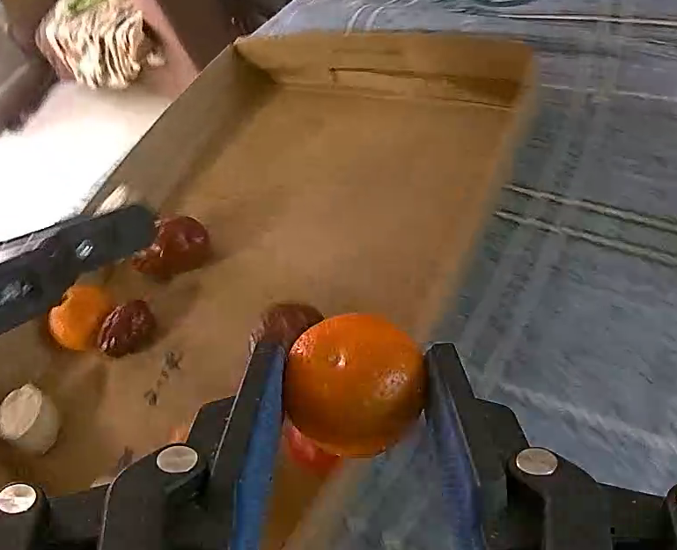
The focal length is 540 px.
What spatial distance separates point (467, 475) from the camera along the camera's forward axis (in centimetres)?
7.7

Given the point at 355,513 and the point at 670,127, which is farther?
the point at 670,127

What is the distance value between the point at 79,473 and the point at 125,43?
1744 millimetres

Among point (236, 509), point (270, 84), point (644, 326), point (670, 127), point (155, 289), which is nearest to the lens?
point (236, 509)

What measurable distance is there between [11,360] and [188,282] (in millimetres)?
114

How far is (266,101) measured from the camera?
1.082ft

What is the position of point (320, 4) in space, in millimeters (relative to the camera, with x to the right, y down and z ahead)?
(-15, -201, 369)

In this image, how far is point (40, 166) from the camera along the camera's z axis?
2.164 meters

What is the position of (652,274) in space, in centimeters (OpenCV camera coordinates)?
(11.9, 0.2, 18.2)

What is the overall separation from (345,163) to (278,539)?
18.0cm

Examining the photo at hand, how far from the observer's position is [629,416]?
15.9 centimetres

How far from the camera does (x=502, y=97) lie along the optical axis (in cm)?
24.7

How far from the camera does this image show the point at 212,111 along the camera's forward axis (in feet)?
1.061

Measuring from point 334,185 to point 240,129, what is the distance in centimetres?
9.5

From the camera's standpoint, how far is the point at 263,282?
0.245 meters

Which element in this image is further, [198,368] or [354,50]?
[354,50]

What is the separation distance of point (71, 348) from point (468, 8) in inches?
12.43

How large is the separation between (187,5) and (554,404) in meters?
1.510

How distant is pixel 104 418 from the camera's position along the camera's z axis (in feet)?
0.769

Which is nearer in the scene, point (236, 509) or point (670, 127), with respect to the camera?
point (236, 509)

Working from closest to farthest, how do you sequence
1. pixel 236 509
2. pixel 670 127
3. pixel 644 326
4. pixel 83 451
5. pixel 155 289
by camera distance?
1. pixel 236 509
2. pixel 644 326
3. pixel 670 127
4. pixel 83 451
5. pixel 155 289

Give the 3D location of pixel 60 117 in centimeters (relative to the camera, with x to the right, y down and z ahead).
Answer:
(-140.9, -75.9, 238.4)

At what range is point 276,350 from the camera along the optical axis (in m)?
0.113
